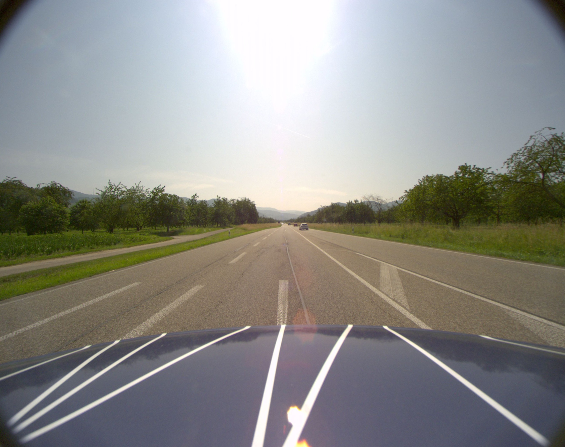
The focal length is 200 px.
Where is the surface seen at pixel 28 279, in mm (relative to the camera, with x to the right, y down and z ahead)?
(-9873, 2079, 7668)

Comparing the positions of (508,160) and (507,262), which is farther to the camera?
(508,160)

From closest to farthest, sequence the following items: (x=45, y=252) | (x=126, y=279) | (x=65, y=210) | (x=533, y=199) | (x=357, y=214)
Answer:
(x=126, y=279), (x=45, y=252), (x=533, y=199), (x=65, y=210), (x=357, y=214)

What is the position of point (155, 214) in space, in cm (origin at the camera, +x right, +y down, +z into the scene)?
(-2183, -192, 3384)

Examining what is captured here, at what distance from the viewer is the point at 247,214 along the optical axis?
76.7m

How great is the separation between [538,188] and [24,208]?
229 feet

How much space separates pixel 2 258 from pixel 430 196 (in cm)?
3275

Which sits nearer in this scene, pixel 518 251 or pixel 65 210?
pixel 518 251

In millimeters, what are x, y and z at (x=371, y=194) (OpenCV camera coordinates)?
(27333, -9830, 62049)

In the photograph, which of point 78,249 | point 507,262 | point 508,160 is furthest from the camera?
point 508,160

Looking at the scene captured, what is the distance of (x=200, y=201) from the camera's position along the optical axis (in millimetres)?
65016

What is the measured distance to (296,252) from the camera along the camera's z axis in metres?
11.3

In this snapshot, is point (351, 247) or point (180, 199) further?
point (180, 199)

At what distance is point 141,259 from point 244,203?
6482cm

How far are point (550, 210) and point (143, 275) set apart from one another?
135 feet

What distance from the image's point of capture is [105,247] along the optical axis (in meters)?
17.1

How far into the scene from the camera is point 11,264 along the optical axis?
10.5 m

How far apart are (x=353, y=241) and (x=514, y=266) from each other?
383 inches

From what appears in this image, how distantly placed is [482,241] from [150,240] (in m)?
29.5

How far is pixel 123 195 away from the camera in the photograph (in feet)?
106

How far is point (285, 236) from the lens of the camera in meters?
24.6

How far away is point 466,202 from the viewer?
21.3 meters

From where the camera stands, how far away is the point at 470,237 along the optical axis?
1184cm
